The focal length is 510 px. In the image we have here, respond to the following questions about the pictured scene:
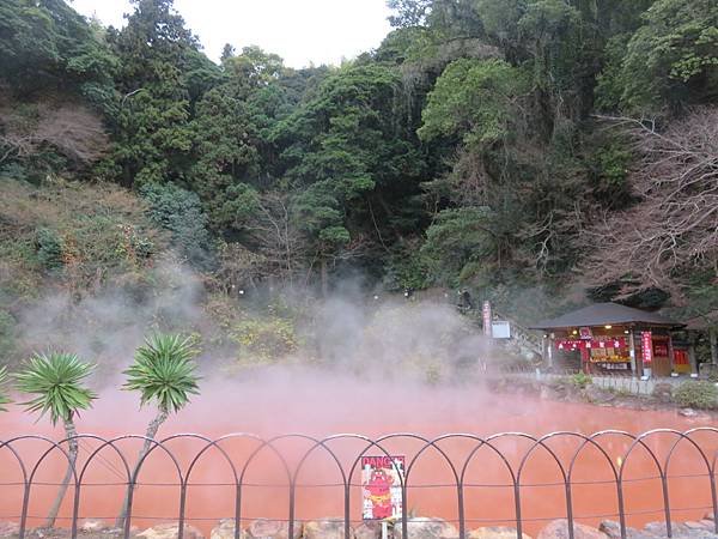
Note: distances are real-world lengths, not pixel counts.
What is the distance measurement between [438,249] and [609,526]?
50.7 ft

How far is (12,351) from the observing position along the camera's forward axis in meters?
13.1

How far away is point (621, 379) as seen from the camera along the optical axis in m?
12.4

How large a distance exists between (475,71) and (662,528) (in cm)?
1397

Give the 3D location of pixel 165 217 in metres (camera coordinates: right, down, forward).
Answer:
(-7.09, -1.91, 18.58)

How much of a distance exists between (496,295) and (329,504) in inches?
562

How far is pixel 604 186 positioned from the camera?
1525 cm

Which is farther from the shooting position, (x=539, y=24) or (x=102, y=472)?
(x=539, y=24)

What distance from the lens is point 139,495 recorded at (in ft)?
18.2

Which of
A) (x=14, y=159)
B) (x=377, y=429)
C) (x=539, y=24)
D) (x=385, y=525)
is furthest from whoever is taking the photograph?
(x=14, y=159)

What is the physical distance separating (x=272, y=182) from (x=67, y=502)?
1836 cm

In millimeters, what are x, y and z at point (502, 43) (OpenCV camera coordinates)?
(4490, -7083, 15891)

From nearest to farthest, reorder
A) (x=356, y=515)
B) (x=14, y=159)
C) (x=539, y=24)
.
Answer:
(x=356, y=515), (x=539, y=24), (x=14, y=159)

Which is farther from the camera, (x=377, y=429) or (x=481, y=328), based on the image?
(x=481, y=328)

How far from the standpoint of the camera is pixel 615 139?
1477 cm

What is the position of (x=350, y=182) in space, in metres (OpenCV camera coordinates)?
(-0.36, -3.50, 20.44)

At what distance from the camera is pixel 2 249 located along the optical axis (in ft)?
47.9

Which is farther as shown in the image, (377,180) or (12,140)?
(377,180)

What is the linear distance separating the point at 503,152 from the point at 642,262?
6.41 meters

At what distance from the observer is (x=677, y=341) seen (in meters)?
14.2

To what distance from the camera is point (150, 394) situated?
174 inches

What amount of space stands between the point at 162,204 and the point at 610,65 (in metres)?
15.6

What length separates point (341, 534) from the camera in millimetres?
3863
